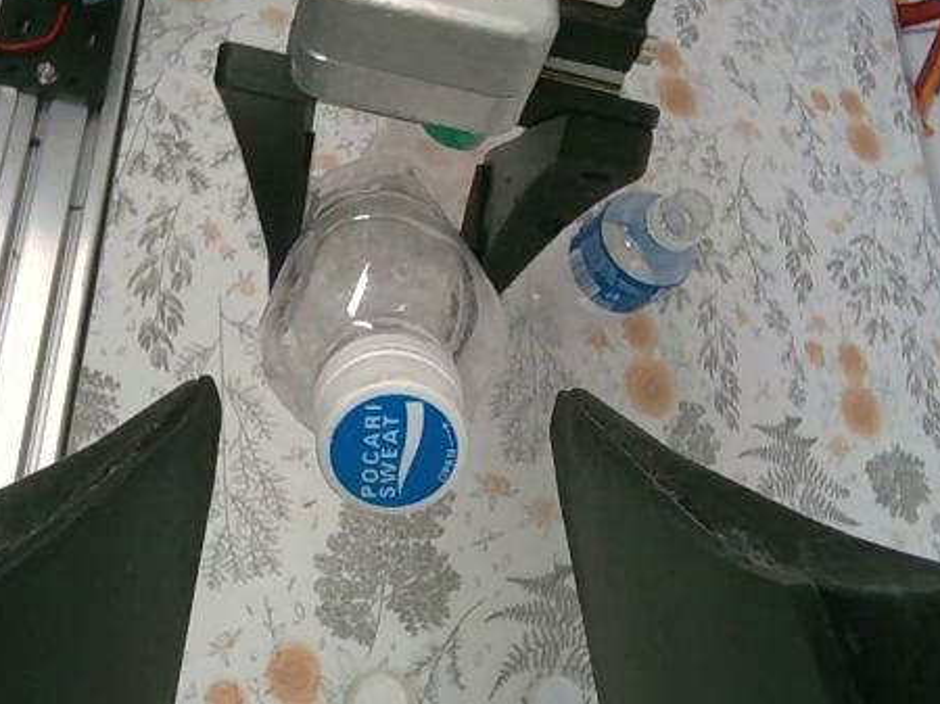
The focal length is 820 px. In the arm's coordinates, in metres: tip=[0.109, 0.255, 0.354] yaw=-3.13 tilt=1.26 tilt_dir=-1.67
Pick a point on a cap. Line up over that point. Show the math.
Cap: pixel (391, 439)
Going straight down, the gripper lands at: (379, 409)
Gap right in the image: about 0.004 m
Gap up in the image: about -0.005 m
Image right, in the arm's axes = (cos(yaw), sin(yaw)) = (cos(-3.13), sin(-3.13)) = (-1.000, -0.012)
Image up, in the arm's axes = (-sin(yaw), cos(yaw)) = (0.012, -1.000)
Move = gap right * image right + gap up * image up = 0.004 * (-1.000, -0.012) + (-0.005) * (0.012, -1.000) = (-0.004, 0.005) m
Target = tip + move = (0.109, 0.255) + (-0.004, 0.005) = (0.105, 0.260) m
Distance to move = sqrt((-0.004)^2 + 0.005^2) = 0.006 m
Already lined up (within 0.02 m)? 0.006 < 0.02, so yes
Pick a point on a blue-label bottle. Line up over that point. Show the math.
Blue-label bottle: pixel (627, 257)
Going straight down, the gripper lands at: (379, 409)
Gap right in the image: about 0.219 m
Gap up in the image: about 0.159 m
Image right, in the arm's axes = (cos(yaw), sin(yaw)) = (cos(-3.13), sin(-3.13)) = (-1.000, -0.012)
Image up, in the arm's axes = (-sin(yaw), cos(yaw)) = (0.012, -1.000)
Move = gap right * image right + gap up * image up = 0.219 * (-1.000, -0.012) + 0.159 * (0.012, -1.000) = (-0.217, -0.162) m
Target = tip + move = (0.109, 0.255) + (-0.217, -0.162) = (-0.108, 0.093) m
Distance to move = sqrt((-0.217)^2 + (-0.162)^2) = 0.271 m
Already lined up (within 0.02 m)? 0.271 >= 0.02, so no
